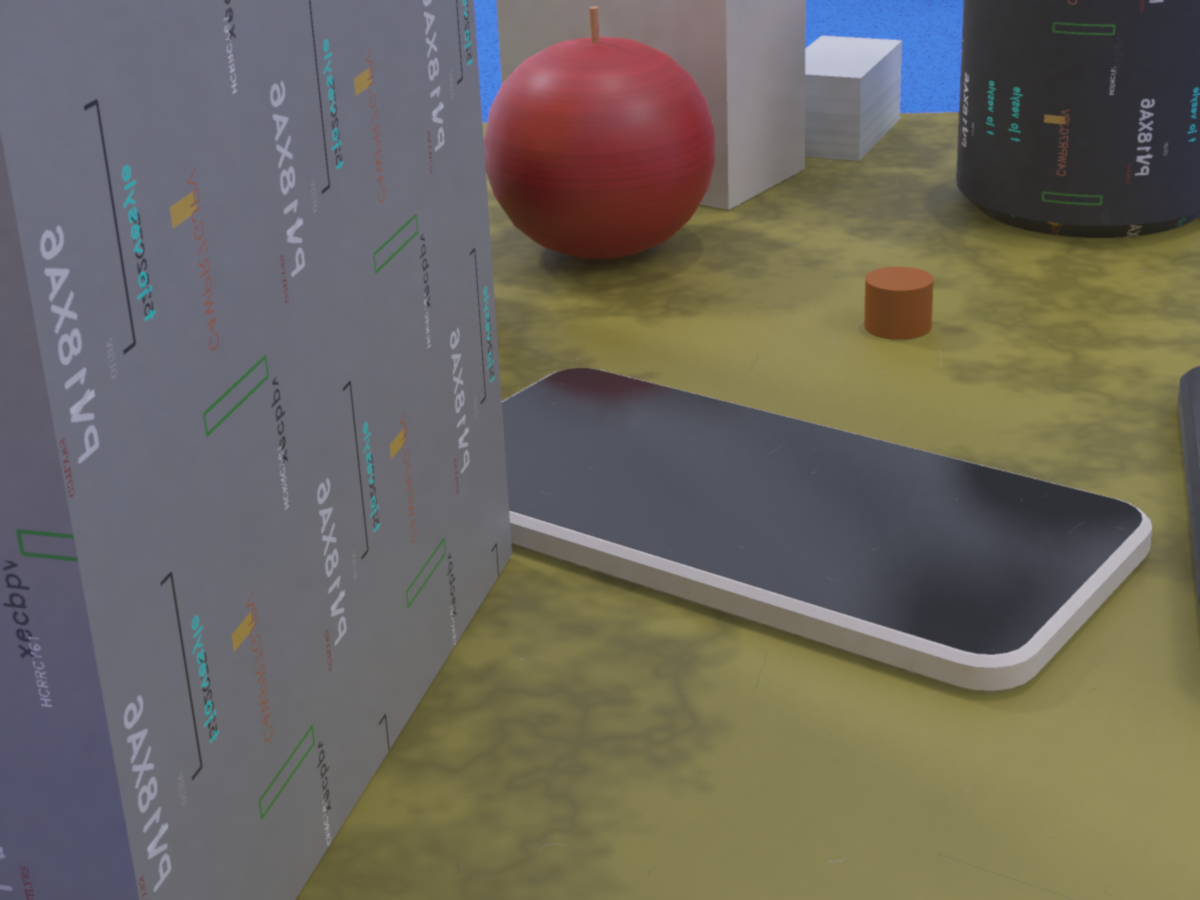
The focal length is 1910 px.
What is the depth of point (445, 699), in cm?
36.3
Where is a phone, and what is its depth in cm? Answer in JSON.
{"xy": [813, 527], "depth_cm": 40.2}
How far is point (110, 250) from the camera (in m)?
0.237
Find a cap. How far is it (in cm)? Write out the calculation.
Position in the image: (898, 303)
Endpoints: (897, 339), (899, 267)
Size in the image = √((899 − 897)² + (339 − 267)²) = 72 px
True size ≈ 2.0 cm
Distance from the camera = focal length × true size ÷ size in the image = 1910 × 2.0 ÷ 72 = 53.1 cm
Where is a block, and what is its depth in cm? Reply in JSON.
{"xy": [850, 95], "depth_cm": 64.9}
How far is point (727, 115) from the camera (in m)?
0.600
